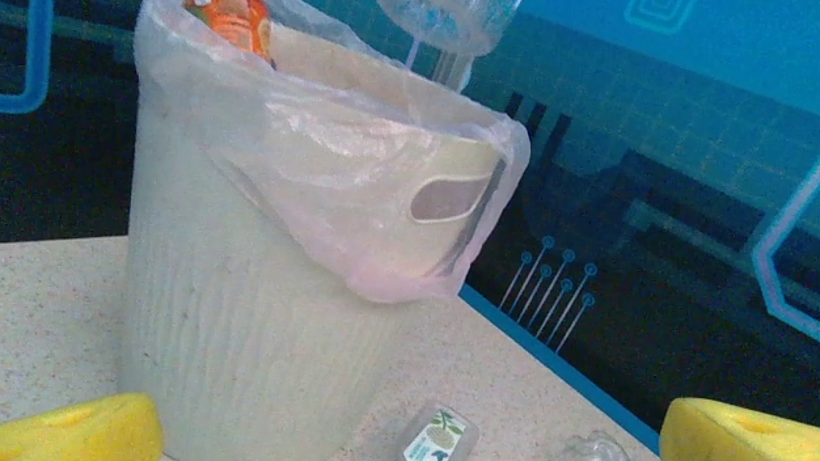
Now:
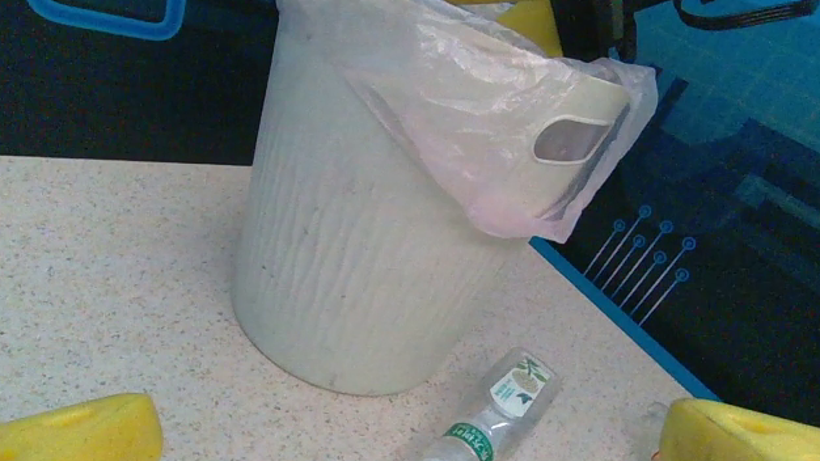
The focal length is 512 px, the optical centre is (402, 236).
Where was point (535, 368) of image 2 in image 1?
[449, 421]
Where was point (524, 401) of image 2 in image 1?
[440, 459]
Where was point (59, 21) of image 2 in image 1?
out of view
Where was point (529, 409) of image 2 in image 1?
out of view
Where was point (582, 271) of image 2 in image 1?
[497, 305]
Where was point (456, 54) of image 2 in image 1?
[312, 129]
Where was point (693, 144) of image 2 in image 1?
[583, 176]
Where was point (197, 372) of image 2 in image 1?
out of view
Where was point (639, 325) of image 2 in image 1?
[556, 352]
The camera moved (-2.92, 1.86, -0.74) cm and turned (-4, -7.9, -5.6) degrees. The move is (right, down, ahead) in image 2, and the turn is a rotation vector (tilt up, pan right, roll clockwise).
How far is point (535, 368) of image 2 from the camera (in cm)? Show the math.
Same point in image 1: (449, 421)
Lens distortion: small
Without the rotation = (449, 421) rotated by (4, 7.9, 5.6) degrees = (503, 392)
Shift in x = 503 - 535 = -32 px
Pixels from centre = 503 - 402 = 101 px
Depth = (focal length * move right - pixels from centre * move ahead) / shift = (512 * (-2.92) - 101 * (-0.74)) / (-32) = (-1495.04 - (-74.74)) / (-32) = -1420.3 / (-32) = 44.4 cm
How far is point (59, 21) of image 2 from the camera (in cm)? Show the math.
Same point in image 1: out of view, so can't triangulate
Estimated depth ~ 46.6 cm
